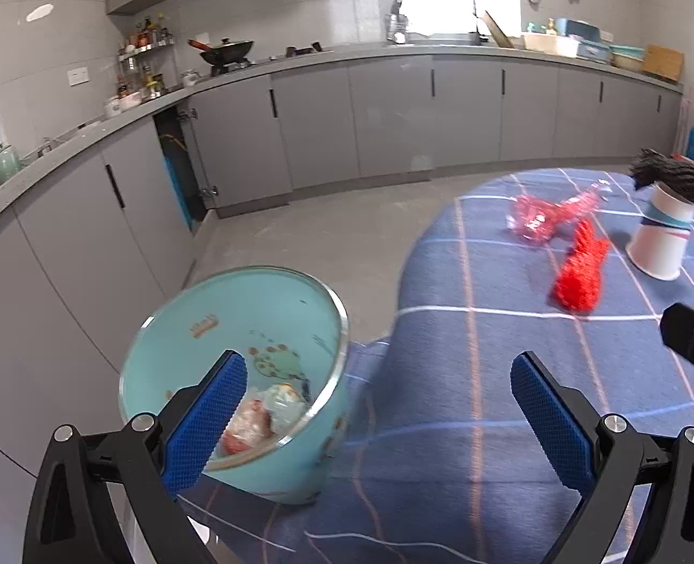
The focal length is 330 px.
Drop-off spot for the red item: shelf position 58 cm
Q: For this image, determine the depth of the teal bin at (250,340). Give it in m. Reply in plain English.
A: About 0.398 meters.
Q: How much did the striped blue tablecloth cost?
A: I can't tell its price from the photo.
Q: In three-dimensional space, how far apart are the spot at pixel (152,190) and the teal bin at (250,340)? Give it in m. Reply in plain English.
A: Estimated: 0.958 meters.
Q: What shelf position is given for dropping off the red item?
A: 58 cm
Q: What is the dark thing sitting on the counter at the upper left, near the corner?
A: A wok with a handle
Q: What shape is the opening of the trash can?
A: Round
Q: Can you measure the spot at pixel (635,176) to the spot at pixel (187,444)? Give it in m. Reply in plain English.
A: Just about 0.411 meters.
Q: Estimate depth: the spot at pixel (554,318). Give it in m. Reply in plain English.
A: The spot at pixel (554,318) sits about 0.216 meters away.
